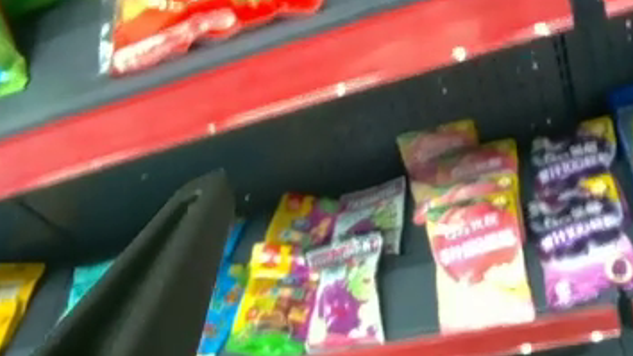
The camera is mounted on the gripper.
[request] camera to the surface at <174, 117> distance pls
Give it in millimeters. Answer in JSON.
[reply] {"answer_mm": 429}
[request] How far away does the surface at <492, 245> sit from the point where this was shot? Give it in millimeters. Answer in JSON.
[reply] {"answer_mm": 652}
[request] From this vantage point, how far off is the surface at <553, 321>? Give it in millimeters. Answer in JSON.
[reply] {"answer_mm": 596}
